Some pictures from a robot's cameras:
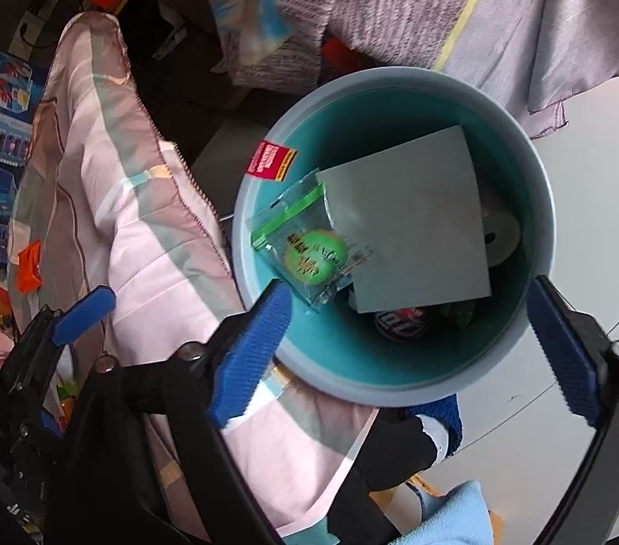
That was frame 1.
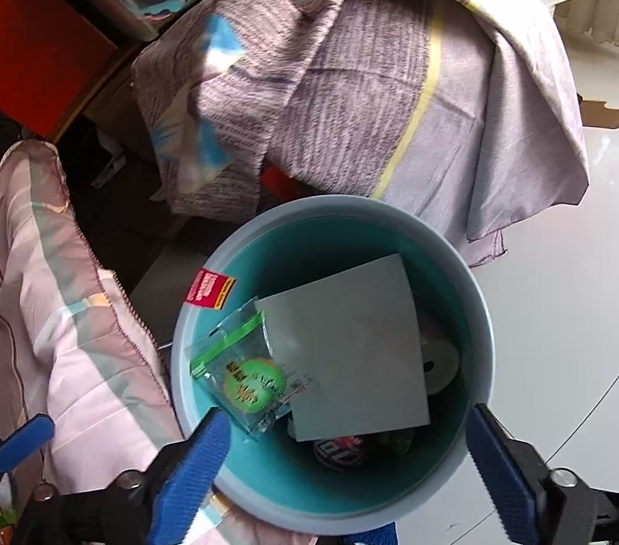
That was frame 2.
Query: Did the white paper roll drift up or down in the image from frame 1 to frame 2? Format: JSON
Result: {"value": "down"}
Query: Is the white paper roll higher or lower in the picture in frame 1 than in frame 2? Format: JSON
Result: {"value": "higher"}
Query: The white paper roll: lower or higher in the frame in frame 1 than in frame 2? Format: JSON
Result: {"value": "higher"}
